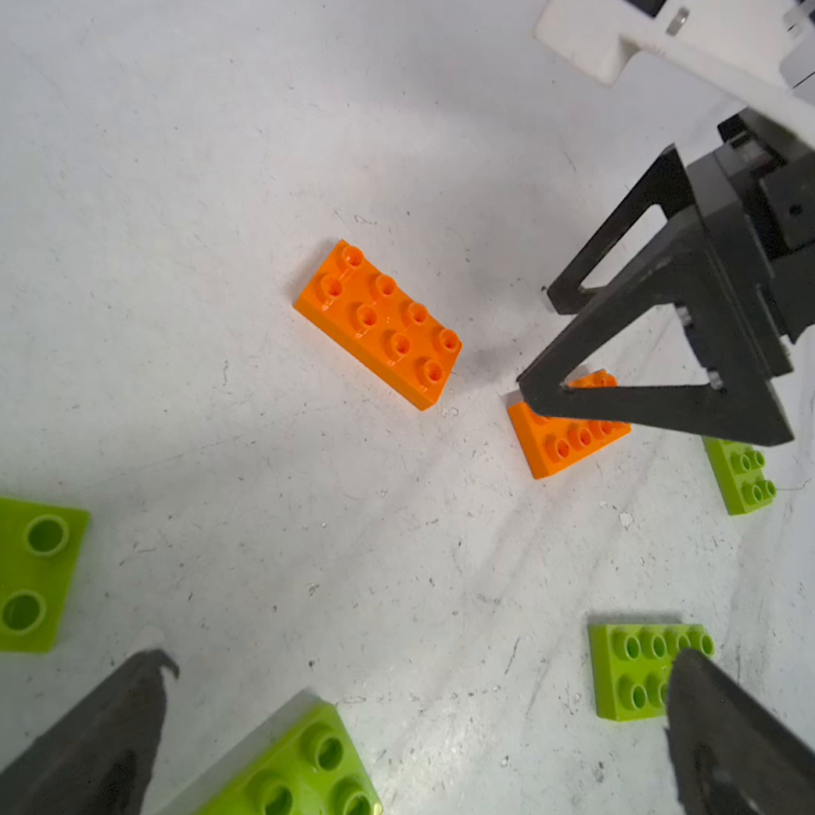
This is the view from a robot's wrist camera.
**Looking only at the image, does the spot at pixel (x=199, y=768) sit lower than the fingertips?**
yes

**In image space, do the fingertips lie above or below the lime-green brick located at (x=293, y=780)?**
above

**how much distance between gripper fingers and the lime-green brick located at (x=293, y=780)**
6.9 cm

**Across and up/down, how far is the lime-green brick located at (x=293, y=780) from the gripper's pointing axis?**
left: 2.5 cm, down: 6.3 cm

